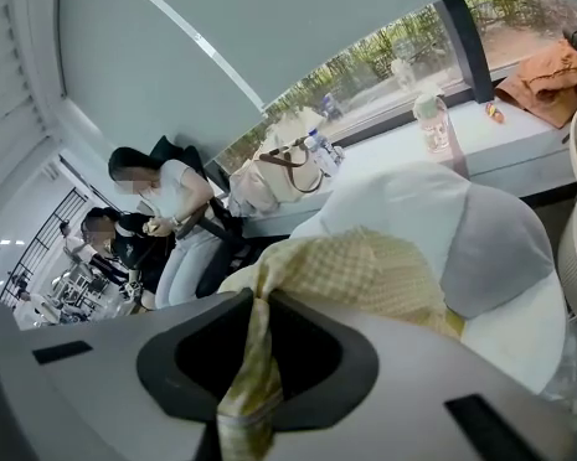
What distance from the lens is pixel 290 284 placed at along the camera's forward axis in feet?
0.365

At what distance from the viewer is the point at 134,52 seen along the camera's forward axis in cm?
52.2

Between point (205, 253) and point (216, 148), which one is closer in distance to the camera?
point (205, 253)

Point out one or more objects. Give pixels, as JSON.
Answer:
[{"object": "cloth", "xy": [357, 264]}]

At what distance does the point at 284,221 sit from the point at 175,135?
37.41 inches

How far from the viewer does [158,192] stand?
865mm

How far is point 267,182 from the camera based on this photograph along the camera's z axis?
854 millimetres

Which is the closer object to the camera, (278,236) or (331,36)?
(331,36)

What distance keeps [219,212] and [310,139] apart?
0.693 m

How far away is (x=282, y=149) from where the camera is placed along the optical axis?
82.2 cm

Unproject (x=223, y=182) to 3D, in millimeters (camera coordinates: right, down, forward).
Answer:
(-529, -387, 1439)

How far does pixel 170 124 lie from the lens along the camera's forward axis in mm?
944

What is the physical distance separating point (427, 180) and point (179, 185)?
1015 mm

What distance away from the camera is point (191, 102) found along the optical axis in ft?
2.530

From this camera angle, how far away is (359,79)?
80.7 centimetres

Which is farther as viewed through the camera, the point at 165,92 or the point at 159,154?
the point at 159,154

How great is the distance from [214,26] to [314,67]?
0.445 metres

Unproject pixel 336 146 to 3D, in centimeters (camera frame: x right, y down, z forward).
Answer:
(23.7, -38.5, 81.9)
